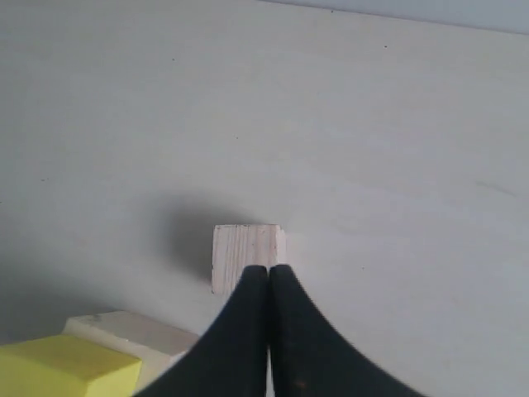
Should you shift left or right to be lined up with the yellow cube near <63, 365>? Left for the yellow cube near <63, 365>.
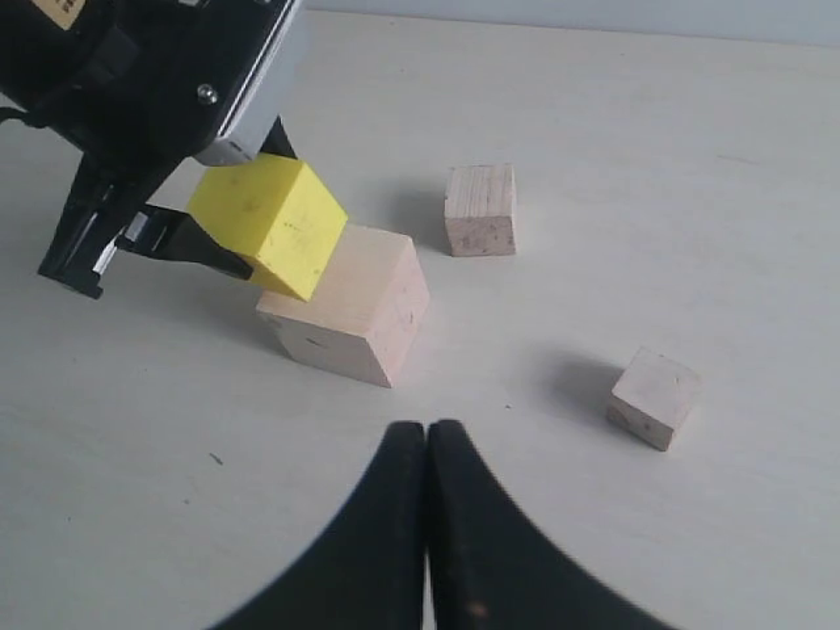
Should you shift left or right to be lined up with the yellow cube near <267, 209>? Left for the yellow cube near <267, 209>.
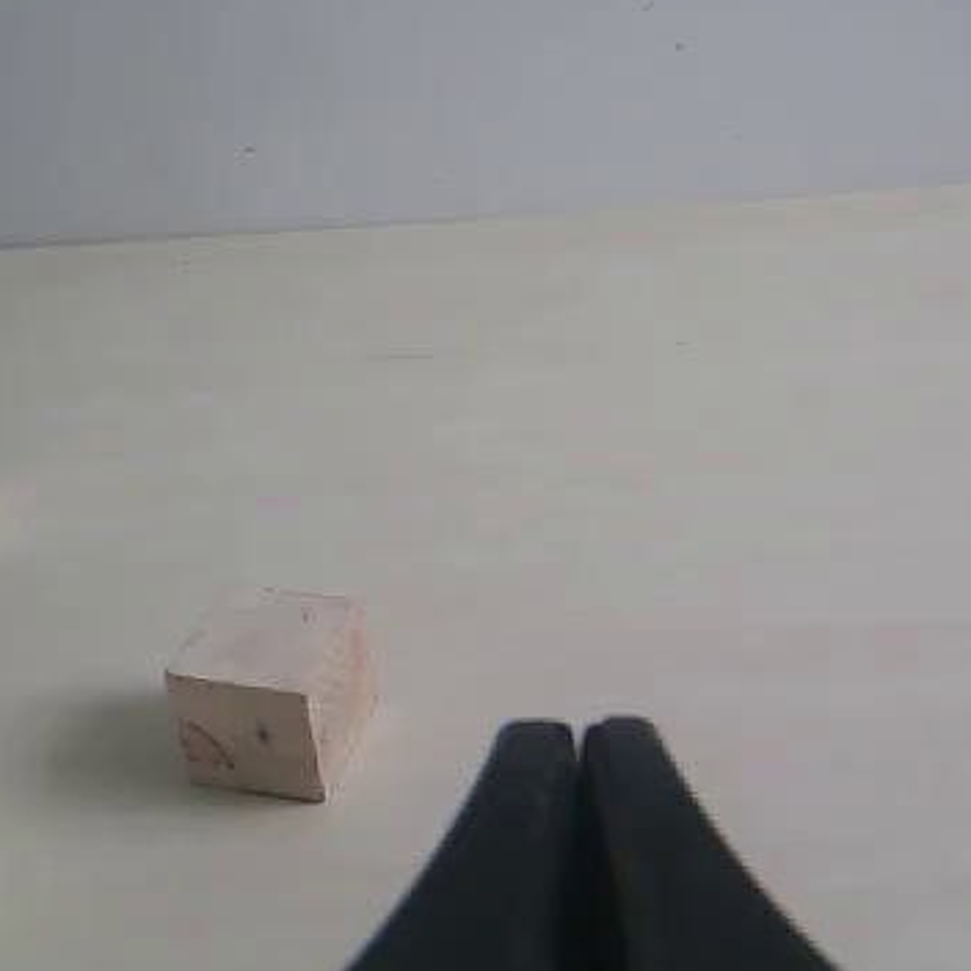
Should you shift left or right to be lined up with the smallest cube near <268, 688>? Left for the smallest cube near <268, 688>.
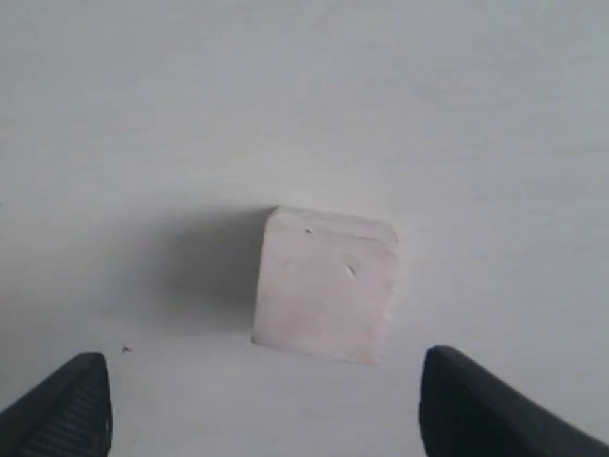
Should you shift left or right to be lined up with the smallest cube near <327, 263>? Right for the smallest cube near <327, 263>.
